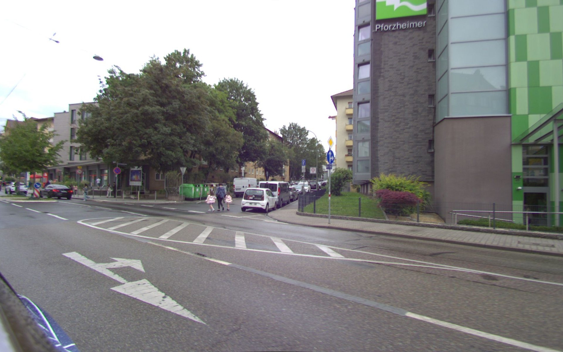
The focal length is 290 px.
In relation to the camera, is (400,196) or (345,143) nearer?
(400,196)

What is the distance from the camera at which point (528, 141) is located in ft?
46.0

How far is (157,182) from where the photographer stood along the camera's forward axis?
46.2 meters

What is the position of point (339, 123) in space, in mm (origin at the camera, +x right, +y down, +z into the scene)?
(12104, -9780, 56622)

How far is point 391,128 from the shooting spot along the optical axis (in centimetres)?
1751

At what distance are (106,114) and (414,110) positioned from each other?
29.3m

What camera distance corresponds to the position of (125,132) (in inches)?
1234

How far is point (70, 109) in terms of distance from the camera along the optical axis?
191 ft

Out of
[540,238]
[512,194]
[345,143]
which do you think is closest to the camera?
[540,238]

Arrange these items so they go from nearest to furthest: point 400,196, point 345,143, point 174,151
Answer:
point 400,196, point 174,151, point 345,143

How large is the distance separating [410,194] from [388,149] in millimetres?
5740

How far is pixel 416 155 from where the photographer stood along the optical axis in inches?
673

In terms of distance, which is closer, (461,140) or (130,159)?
(461,140)

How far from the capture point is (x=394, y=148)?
17394 millimetres

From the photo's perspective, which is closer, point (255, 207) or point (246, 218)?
point (246, 218)

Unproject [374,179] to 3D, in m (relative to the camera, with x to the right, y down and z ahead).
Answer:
(5.84, 0.27, 17.60)

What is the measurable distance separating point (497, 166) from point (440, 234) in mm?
7286

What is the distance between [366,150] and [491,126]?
6987 millimetres

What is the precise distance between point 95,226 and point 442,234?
11.8m

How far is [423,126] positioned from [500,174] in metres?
4.57

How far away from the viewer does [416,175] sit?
17088mm

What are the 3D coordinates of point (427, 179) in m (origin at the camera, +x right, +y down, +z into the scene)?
(8.71, 0.28, 16.90)

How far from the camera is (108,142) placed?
3118 centimetres
